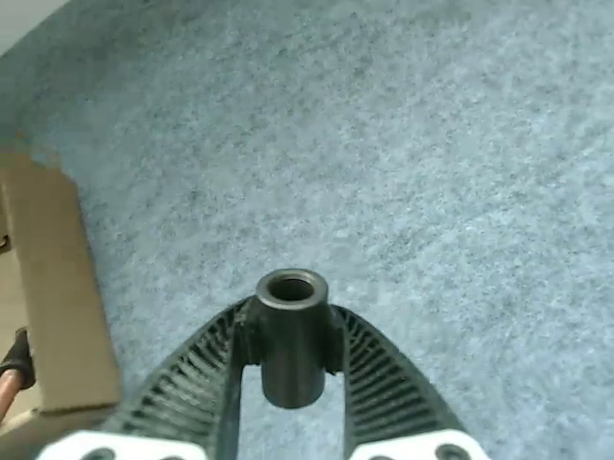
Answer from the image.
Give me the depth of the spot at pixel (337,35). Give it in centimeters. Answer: Roughly 24.0 cm from the viewpoint.
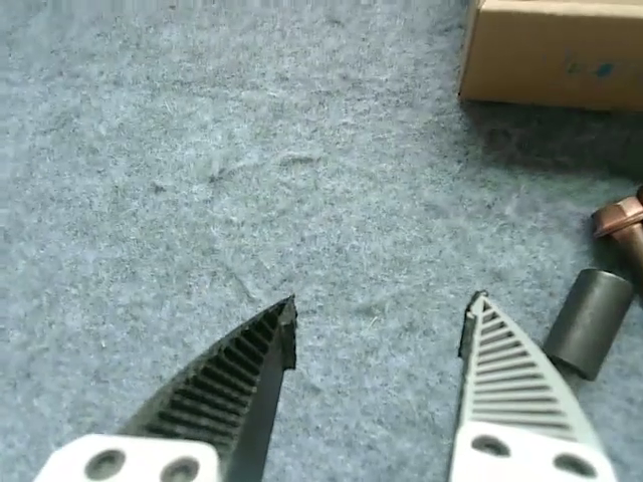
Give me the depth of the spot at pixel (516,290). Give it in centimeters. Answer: Roughly 16.7 cm from the viewpoint.
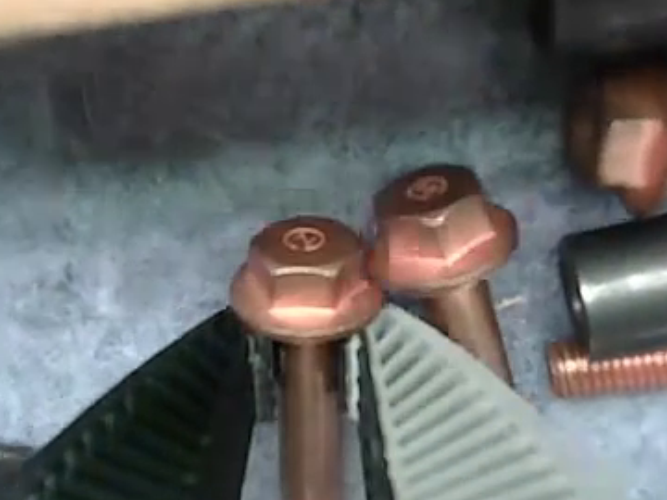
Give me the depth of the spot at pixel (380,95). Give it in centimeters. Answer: Roughly 11.2 cm from the viewpoint.
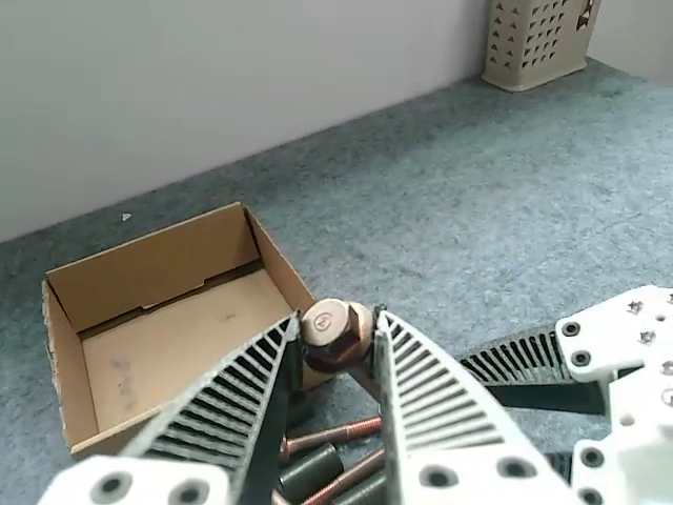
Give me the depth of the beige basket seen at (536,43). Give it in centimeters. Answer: Roughly 58.0 cm from the viewpoint.
